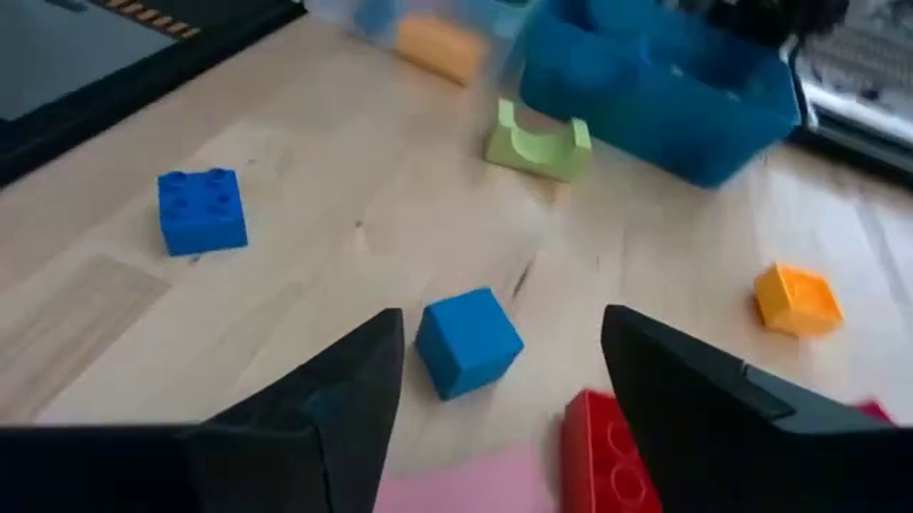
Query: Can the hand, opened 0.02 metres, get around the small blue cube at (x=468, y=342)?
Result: nope
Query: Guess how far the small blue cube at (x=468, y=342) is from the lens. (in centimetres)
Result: 17 centimetres
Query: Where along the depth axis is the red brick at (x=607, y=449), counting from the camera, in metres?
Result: 0.17 metres
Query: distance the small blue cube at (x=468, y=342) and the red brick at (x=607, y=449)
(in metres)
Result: 0.06 metres
